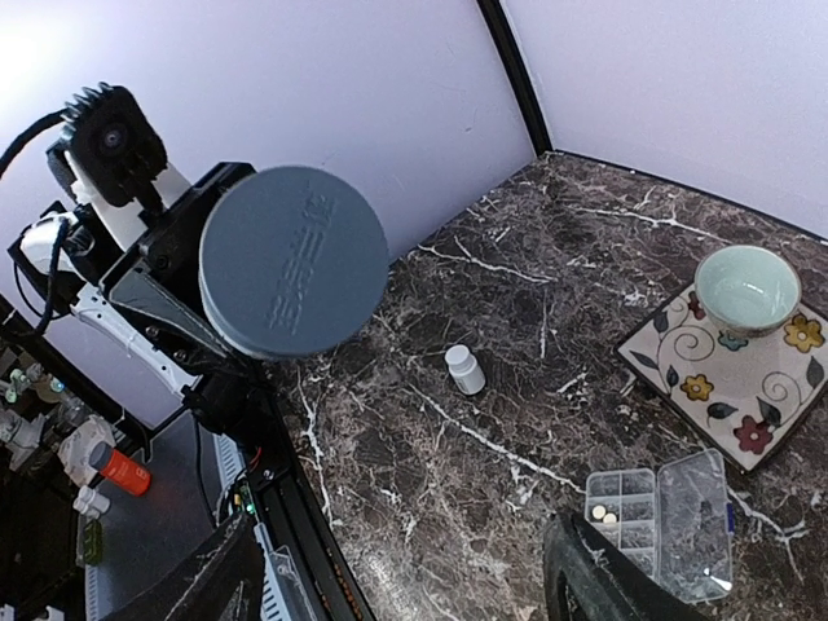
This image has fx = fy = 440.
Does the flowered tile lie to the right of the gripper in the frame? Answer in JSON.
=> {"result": true}
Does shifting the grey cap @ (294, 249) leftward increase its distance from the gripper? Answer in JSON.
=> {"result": true}
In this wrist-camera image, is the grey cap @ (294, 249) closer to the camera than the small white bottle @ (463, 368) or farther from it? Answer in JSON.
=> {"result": "closer"}
